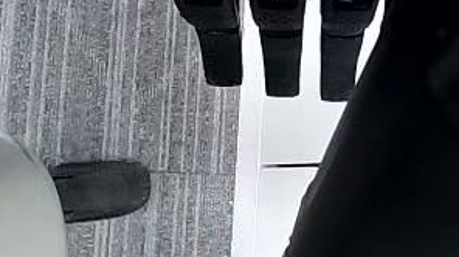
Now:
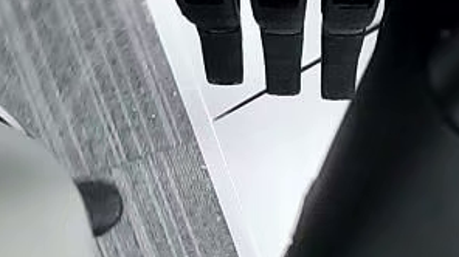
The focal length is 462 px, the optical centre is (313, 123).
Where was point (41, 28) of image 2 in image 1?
[145, 28]
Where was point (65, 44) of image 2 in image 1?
[159, 49]
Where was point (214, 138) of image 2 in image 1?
[254, 183]
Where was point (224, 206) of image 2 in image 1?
[234, 249]
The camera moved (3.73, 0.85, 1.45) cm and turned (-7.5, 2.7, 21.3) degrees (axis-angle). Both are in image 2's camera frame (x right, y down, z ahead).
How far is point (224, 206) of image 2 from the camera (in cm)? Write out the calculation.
Match in image 1: (234, 249)
Lens distortion: small
With the camera's turn undone = (234, 249) rotated by (7.5, -2.7, -21.3) degrees = (254, 211)
Shift in x = 254 - 224 = 30 px
Pixels from centre = 254 - 313 = -59 px
Depth = (focal length * move right - pixels from centre * move ahead) / shift = (462 * 3.73 - (-59) * 1.45) / 30 = (1723.26 - (-85.55)) / 30 = 1808.81 / 30 = 60.3 cm
